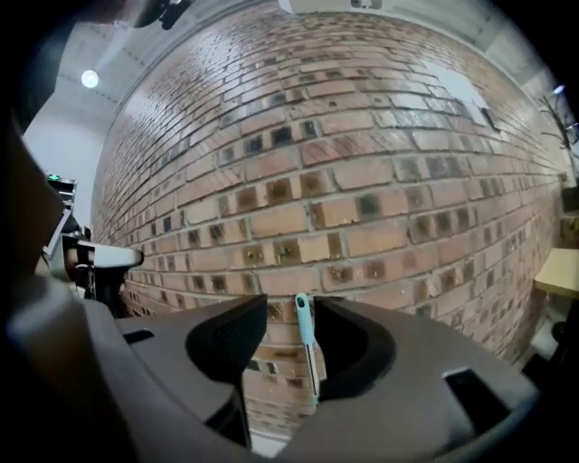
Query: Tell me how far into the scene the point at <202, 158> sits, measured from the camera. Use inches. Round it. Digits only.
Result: 12
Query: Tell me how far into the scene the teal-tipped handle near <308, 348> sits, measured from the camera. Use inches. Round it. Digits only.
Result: 9
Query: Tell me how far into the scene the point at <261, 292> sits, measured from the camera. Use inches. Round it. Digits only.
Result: 10
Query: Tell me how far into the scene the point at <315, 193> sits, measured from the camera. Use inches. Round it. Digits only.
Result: 10
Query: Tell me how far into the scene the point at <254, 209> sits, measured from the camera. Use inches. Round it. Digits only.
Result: 11
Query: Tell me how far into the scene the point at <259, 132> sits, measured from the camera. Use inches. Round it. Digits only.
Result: 11
